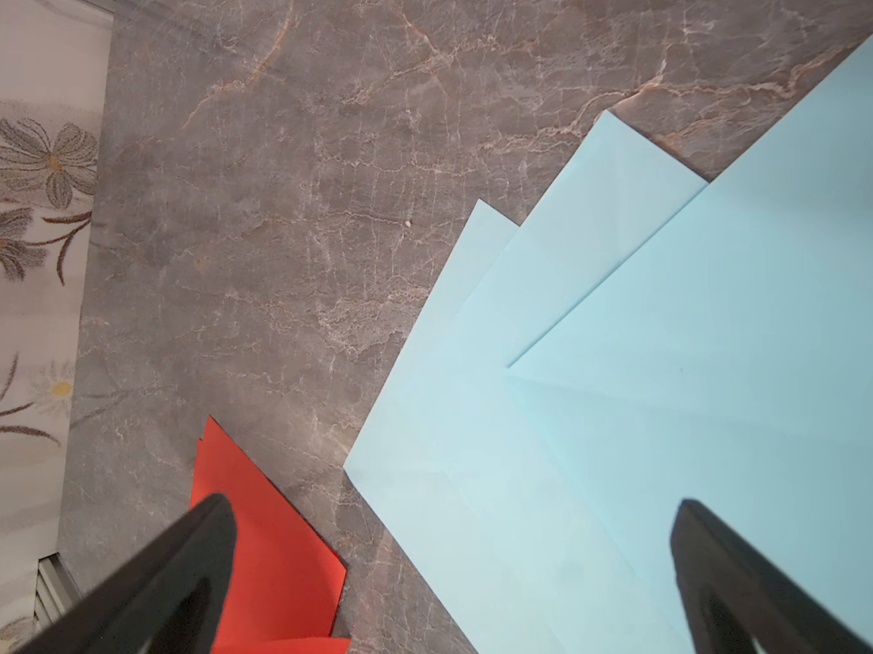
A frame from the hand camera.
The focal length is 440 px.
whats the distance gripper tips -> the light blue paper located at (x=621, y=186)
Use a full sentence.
The separation between the fingertips and the light blue paper located at (x=621, y=186) measures 156 mm.

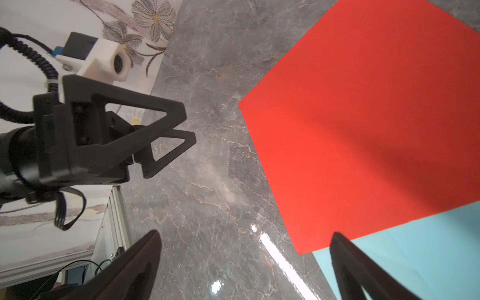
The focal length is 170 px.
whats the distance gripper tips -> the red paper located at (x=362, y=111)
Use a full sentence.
The separation between the fingertips and the red paper located at (x=362, y=111) measures 140 mm.

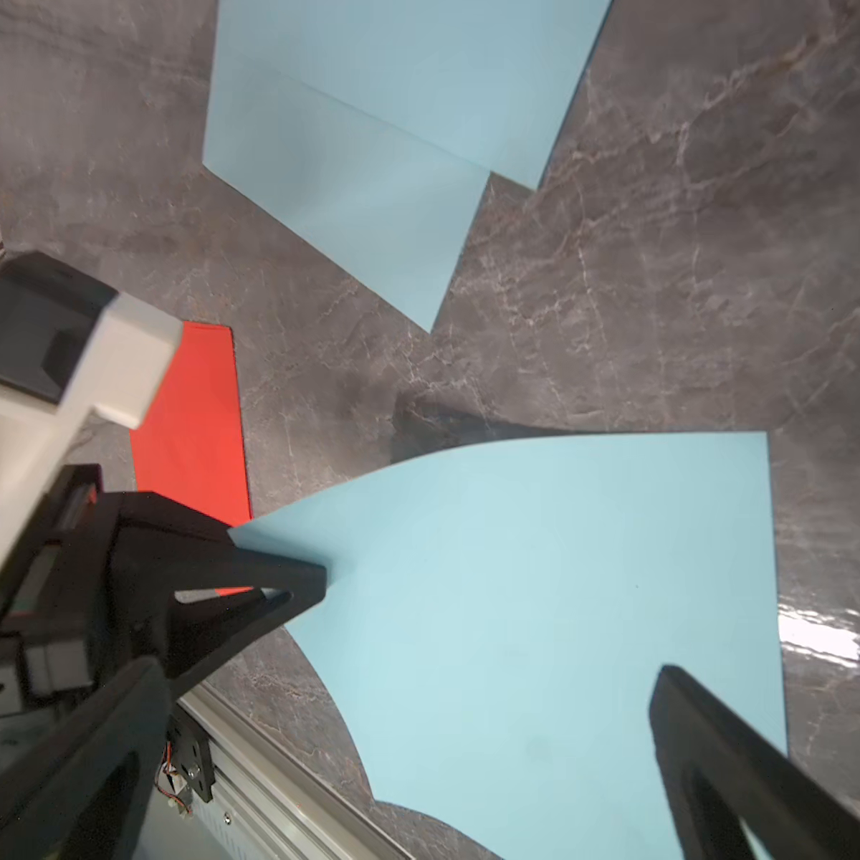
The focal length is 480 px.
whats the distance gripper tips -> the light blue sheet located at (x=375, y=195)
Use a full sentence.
The separation between the fingertips and the light blue sheet located at (x=375, y=195) measures 178 mm.

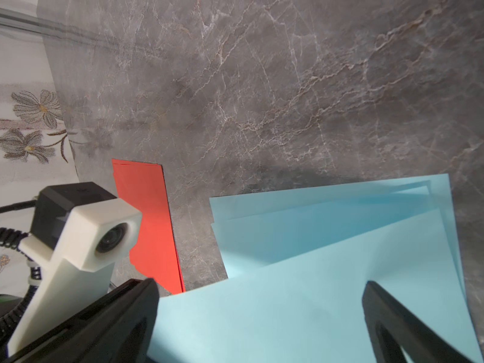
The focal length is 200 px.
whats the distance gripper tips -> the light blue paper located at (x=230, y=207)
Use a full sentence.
The separation between the fingertips and the light blue paper located at (x=230, y=207) measures 109 mm.

